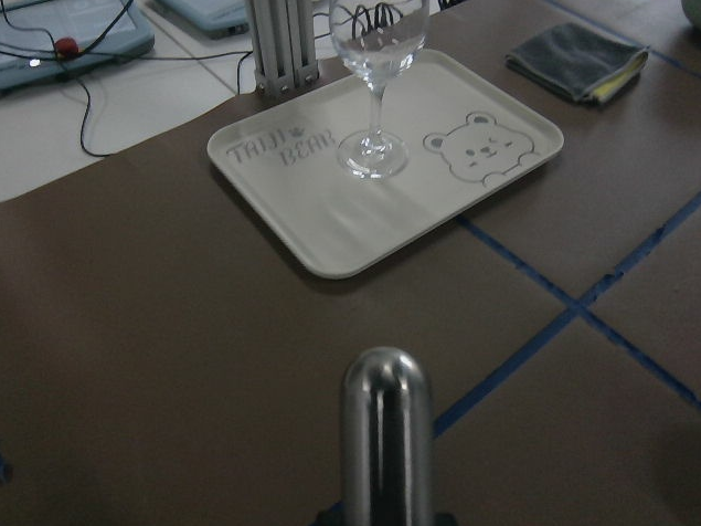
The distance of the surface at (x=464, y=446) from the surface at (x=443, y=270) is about 14.6 cm.
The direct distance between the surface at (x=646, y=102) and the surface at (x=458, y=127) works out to 22.3 cm.
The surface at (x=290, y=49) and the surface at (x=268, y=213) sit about 19.4 cm from each other.
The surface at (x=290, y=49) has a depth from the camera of 53.8 cm.
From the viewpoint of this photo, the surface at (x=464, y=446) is 34.6 cm away.
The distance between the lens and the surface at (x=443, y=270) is 43.2 cm.
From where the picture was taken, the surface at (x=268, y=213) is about 46.4 cm away.
